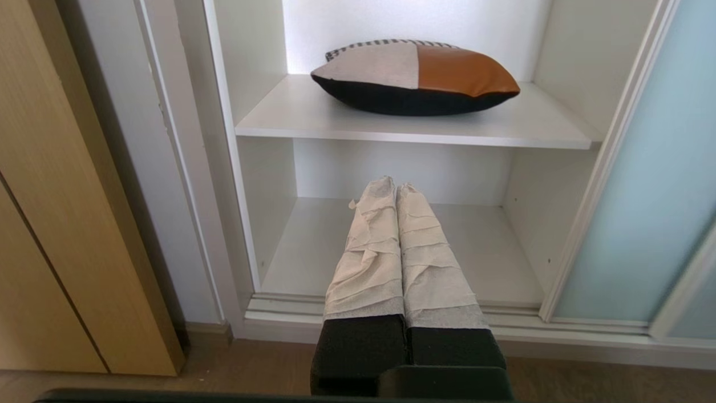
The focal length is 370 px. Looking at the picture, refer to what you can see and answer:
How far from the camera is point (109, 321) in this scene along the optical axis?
2.528ft

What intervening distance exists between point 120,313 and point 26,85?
0.461m

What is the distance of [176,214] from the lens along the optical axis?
74.1 cm

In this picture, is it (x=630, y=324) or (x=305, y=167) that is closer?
(x=630, y=324)

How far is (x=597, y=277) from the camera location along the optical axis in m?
0.747

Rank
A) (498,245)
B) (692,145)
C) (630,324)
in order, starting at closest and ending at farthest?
(692,145) < (630,324) < (498,245)

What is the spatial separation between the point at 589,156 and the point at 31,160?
966 millimetres

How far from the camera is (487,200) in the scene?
130.4 cm

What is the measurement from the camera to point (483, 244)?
1108 millimetres

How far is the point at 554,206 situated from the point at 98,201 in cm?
92.0

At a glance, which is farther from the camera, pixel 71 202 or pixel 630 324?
pixel 630 324

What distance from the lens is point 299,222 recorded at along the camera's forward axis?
1.258 meters

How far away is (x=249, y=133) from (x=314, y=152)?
50.5 cm

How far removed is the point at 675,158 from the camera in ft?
1.999

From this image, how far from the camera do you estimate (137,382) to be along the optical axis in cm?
86.5

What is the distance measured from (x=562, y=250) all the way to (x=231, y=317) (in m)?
0.773

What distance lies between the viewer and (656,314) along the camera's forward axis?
0.799m

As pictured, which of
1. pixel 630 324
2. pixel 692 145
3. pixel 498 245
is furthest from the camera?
pixel 498 245

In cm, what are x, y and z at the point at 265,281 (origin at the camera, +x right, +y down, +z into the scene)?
(-25.6, 22.0, 102.2)

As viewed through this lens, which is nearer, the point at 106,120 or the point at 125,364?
the point at 106,120

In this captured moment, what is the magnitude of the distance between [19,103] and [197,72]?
25.2 centimetres

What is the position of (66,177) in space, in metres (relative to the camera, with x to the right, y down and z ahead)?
(-0.479, -0.040, 0.601)

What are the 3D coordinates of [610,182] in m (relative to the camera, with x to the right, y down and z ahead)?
(0.436, -0.032, 0.639)
